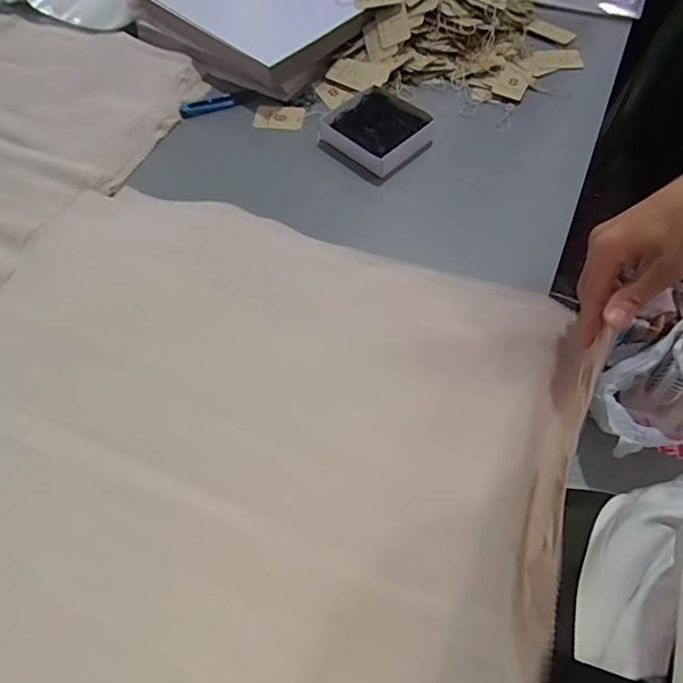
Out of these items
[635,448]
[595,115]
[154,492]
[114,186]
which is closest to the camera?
[154,492]

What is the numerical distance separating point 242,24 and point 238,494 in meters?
0.79

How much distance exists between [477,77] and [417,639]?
65.0 centimetres

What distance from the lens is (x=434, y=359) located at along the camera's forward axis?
456mm

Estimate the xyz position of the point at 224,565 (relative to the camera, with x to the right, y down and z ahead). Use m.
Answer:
(-0.085, 0.163, 0.359)

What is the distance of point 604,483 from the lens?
3.425ft

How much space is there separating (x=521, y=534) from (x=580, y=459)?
2.483 feet

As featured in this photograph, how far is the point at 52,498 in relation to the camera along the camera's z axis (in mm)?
370

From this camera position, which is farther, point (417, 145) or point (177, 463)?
point (417, 145)

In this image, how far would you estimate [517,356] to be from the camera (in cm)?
45.8

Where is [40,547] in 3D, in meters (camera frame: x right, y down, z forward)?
(-0.216, 0.148, 0.354)

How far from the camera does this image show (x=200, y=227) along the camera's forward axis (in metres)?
0.49

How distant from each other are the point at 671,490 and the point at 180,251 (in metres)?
0.51

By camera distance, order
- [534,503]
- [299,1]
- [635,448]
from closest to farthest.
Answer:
1. [534,503]
2. [299,1]
3. [635,448]

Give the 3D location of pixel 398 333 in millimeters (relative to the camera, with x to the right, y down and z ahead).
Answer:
(53, -7, 460)

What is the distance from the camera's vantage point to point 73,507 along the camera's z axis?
1.207ft

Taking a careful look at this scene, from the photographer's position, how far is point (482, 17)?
2.157 feet

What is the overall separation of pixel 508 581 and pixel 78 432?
1.192 ft

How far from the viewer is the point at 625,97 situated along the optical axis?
914 mm

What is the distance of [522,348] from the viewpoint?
46.2 centimetres

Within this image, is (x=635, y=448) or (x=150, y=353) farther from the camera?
(x=635, y=448)

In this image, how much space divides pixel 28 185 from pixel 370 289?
42.0 cm

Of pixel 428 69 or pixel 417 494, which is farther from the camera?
pixel 428 69
